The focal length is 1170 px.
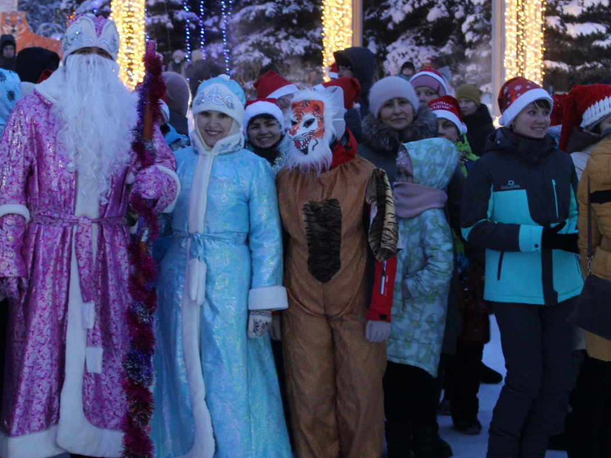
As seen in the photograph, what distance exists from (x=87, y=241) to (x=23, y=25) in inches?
757

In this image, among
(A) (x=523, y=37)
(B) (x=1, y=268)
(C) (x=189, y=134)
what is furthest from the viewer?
(A) (x=523, y=37)

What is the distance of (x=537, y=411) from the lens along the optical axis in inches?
217

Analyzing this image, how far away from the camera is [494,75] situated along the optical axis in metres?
15.6

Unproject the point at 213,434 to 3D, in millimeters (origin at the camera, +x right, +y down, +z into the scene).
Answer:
(-403, 900, 5156)

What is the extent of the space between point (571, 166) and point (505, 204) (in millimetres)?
404

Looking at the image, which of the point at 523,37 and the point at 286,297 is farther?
the point at 523,37

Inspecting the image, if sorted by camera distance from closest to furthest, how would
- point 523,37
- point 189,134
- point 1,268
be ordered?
point 1,268
point 189,134
point 523,37

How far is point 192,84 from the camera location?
33.0 feet

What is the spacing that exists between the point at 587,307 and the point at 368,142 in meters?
1.51

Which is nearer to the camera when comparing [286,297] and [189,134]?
[286,297]

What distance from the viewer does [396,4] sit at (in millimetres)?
31149

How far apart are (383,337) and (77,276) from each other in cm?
138

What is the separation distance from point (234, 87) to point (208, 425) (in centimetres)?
153

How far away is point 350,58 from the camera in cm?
874

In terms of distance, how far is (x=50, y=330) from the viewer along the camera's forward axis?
5120mm

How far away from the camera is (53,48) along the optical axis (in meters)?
20.4

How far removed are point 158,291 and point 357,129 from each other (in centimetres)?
205

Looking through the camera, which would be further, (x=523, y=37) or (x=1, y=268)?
(x=523, y=37)

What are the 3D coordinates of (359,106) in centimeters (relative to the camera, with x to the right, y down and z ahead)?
(38, -87, 838)

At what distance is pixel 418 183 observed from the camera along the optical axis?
5648 mm

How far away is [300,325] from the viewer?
5.26 m

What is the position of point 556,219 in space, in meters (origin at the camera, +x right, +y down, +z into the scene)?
(1.15, -0.04, 5.48)
